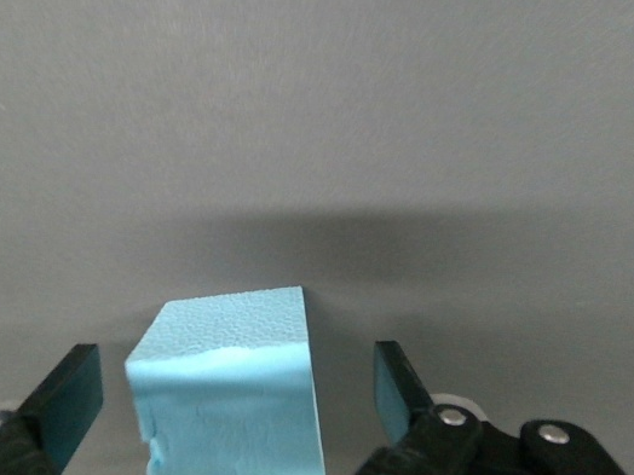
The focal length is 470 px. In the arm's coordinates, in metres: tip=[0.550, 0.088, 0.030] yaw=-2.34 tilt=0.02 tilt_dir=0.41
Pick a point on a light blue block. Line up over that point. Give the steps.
Light blue block: at (220, 377)
Where the gripper would land: (239, 373)
Gap right in the image ≈ -0.003 m
Gap up in the image ≈ 0.009 m
Image right, in the arm's axes = (cos(yaw), sin(yaw)) = (cos(-2.34), sin(-2.34)) = (-0.696, -0.718)
Image up, in the arm's axes = (-sin(yaw), cos(yaw)) = (0.718, -0.696)
Move = gap right · image right + gap up · image up = -0.003 · (-0.696, -0.718) + 0.009 · (0.718, -0.696) = (0.009, -0.004) m
Goal = tip + move = (0.550, 0.088) + (0.009, -0.004) = (0.559, 0.084) m
Distance to move = √(0.009² + (-0.004)²) = 0.010 m
Lined up already (within 0.02 m)? 0.010 < 0.02, so yes
